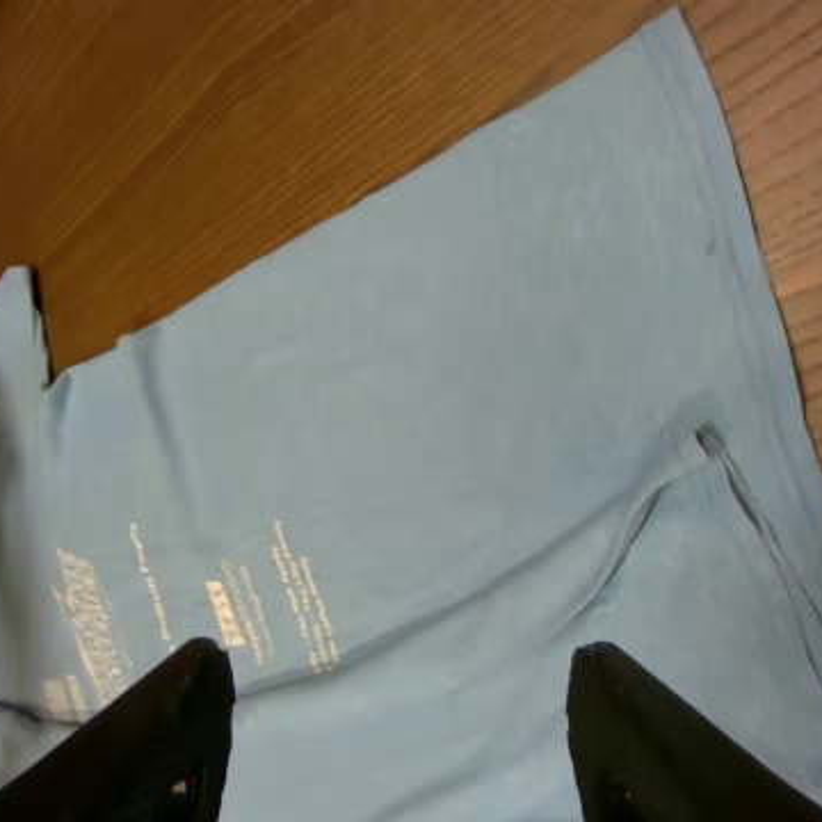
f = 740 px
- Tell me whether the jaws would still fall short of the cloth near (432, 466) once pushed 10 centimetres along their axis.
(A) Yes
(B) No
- A
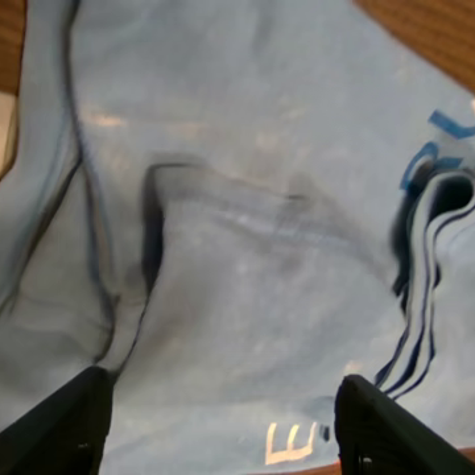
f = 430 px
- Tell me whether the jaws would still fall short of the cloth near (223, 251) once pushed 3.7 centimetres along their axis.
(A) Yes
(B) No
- A
